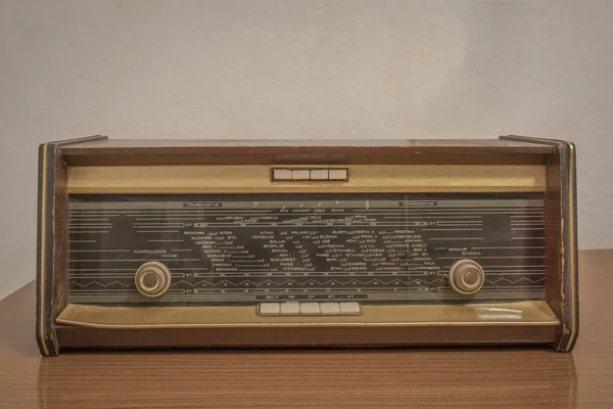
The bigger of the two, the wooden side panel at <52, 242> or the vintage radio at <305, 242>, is the vintage radio.
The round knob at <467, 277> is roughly 3.9 cm across.
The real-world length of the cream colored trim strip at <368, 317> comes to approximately 54.3 cm.
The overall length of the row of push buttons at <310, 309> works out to 11.0 cm.
